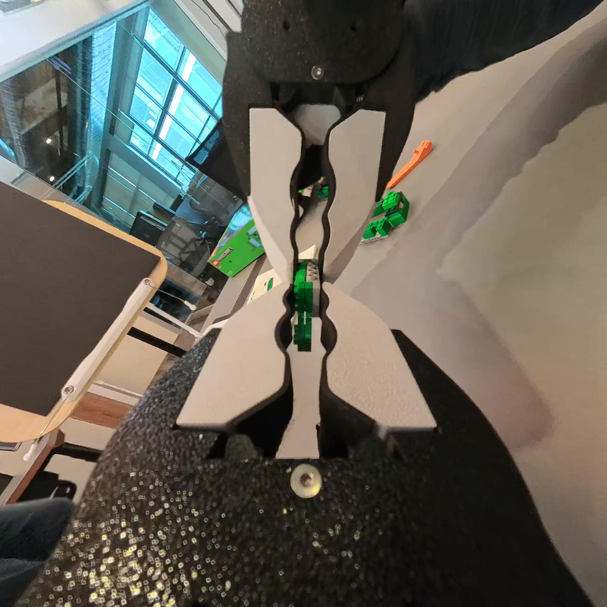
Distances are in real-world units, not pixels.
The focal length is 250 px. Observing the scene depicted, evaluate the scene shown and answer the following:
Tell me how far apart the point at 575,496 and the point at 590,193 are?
184 mm

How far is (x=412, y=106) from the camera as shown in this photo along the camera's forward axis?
0.121 metres

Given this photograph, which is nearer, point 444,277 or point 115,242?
point 444,277

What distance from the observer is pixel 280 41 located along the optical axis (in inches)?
4.51

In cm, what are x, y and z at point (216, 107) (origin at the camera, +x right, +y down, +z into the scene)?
(-150.2, -337.7, 439.1)

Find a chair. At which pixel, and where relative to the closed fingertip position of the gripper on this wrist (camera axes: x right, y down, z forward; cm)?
(65, 295), offset (-37.1, -0.3, 25.3)

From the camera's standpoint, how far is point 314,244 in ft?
1.433

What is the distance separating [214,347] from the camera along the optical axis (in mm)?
86

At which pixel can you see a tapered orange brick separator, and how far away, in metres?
[410,164], 0.338 metres

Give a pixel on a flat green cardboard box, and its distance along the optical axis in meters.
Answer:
(238, 249), 0.616 meters

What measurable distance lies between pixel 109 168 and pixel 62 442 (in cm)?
551.8

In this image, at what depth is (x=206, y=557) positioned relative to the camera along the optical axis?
4.0 cm

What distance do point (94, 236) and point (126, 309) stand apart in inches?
6.00

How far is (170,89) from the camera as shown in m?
4.318

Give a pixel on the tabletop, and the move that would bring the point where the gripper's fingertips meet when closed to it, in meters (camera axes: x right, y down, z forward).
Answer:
[492,295], offset (0.134, 0.003, 0.037)

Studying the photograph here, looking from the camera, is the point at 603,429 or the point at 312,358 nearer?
the point at 603,429

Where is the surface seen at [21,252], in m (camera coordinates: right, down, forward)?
(-0.435, -0.079, 0.392)

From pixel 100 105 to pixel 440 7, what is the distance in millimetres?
5809

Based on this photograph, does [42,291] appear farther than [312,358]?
Yes

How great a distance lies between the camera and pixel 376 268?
28.8 cm

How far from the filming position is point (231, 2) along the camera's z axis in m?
3.197
